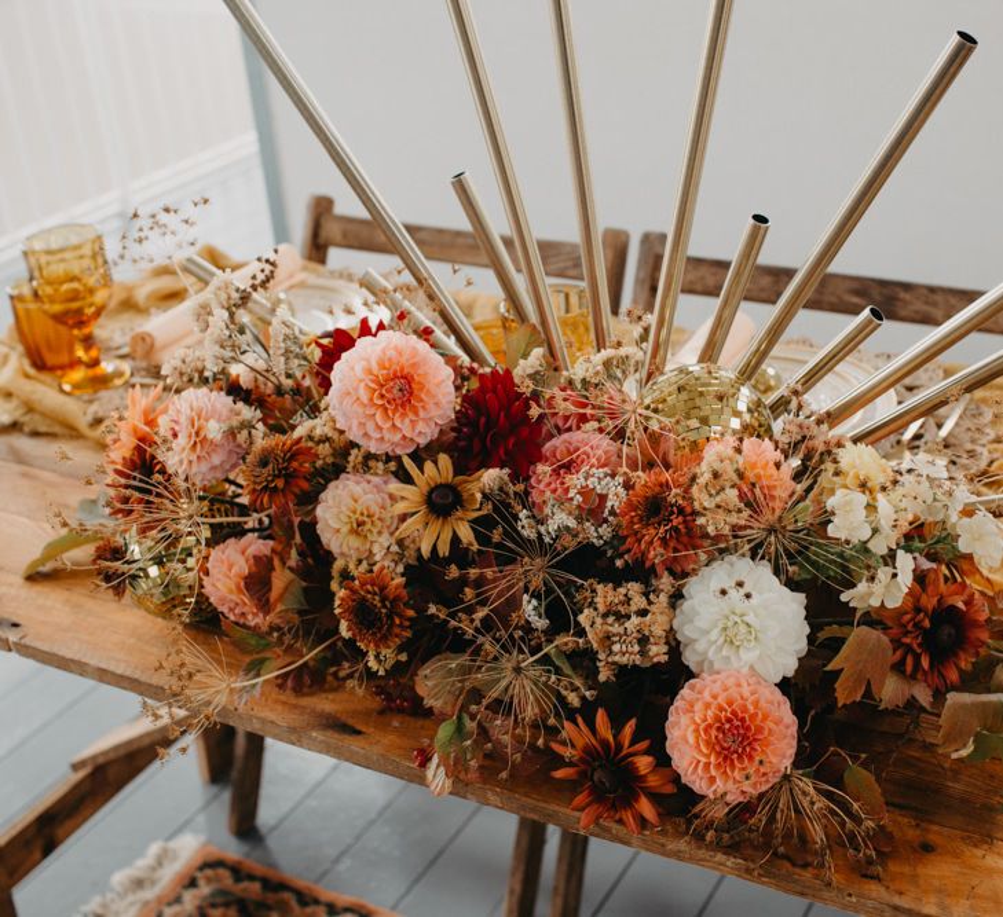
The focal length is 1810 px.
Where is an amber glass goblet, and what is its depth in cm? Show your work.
Location: (76, 299)
Opposite edges: (58, 227), (96, 391)
Size in the image = √((96 − 58)² + (391 − 227)²) = 168 px
Physical size ≈ 17.3 cm
Depth = focal length × physical size ÷ size in the image = 1810 × 17.3 ÷ 168 = 186.4 cm
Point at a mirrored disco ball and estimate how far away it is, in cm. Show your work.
Location: (707, 403)
Opposite edges: (644, 391), (769, 417)
Size in the image = √((769 − 644)² + (417 − 391)²) = 128 px
Physical size ≈ 9.2 cm
Depth = focal length × physical size ÷ size in the image = 1810 × 9.2 ÷ 128 = 130.1 cm
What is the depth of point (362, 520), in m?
1.292
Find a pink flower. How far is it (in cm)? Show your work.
Location: (731, 734)
Opposite edges: (667, 721), (795, 748)
Size in the image = √((795 − 667)² + (748 − 721)²) = 131 px
Physical size ≈ 8.5 cm
Depth = focal length × physical size ÷ size in the image = 1810 × 8.5 ÷ 131 = 117.4 cm
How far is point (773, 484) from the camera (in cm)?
122.0
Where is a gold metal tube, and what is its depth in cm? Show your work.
Location: (859, 202)
Opposite edges: (740, 376), (969, 35)
Size in the image = √((969 − 740)² + (376 − 35)²) = 411 px
Physical size ≈ 28.6 cm
Depth = focal length × physical size ÷ size in the image = 1810 × 28.6 ÷ 411 = 126.0 cm
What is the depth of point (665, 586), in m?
1.213
